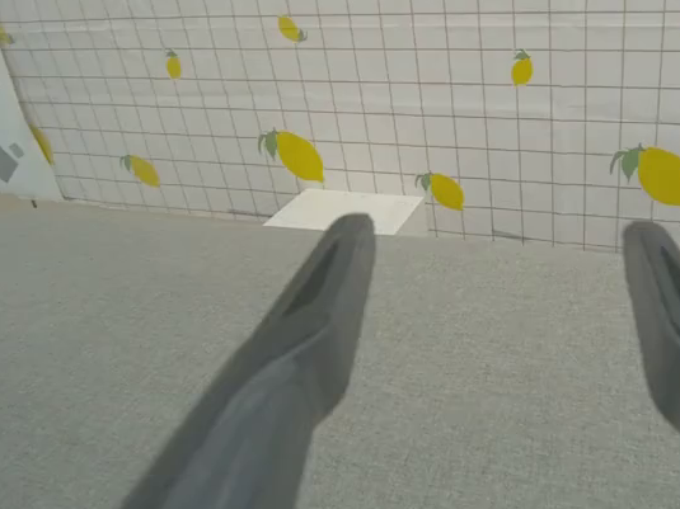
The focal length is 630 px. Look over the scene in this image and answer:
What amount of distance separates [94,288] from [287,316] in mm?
392

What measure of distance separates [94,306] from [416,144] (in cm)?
60.7

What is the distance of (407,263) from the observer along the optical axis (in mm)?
413

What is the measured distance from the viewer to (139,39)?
3.545 feet

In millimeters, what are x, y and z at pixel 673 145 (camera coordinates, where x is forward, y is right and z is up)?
(760, 442, 142)

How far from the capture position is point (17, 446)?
0.335 metres

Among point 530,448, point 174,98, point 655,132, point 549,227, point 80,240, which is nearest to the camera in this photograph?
point 530,448

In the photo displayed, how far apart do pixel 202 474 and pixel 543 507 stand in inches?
7.90

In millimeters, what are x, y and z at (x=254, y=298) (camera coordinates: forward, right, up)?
(406, -49, -26)

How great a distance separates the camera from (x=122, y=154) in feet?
4.061

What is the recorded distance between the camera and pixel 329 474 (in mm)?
274

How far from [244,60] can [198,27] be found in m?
0.088

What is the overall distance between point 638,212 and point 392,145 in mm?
385

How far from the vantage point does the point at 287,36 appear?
94.8cm

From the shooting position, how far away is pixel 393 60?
2.923ft

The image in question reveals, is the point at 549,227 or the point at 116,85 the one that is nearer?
the point at 549,227

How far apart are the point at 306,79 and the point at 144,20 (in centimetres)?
29.3

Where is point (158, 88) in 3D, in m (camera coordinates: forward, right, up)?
(1.115, -0.300, 0.283)

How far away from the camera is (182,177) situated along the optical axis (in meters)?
1.203

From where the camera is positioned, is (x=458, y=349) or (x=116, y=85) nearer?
(x=458, y=349)

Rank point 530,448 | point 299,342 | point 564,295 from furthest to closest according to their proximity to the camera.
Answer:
point 564,295
point 530,448
point 299,342

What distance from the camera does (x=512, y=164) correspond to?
2.909ft

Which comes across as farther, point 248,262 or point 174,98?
point 174,98
